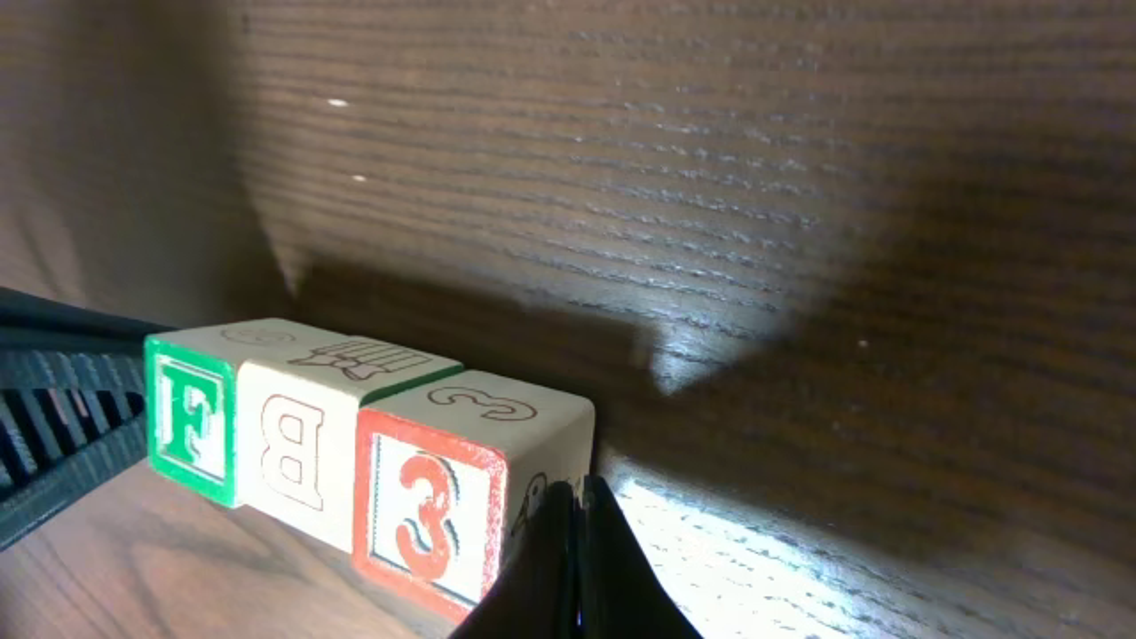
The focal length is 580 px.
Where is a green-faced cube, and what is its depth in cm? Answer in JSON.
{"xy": [196, 357], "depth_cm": 11.3}
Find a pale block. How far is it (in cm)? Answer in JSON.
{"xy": [467, 442], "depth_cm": 8.4}
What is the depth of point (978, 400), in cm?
8.0
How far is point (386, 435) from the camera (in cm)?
9.1
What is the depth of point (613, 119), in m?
0.100
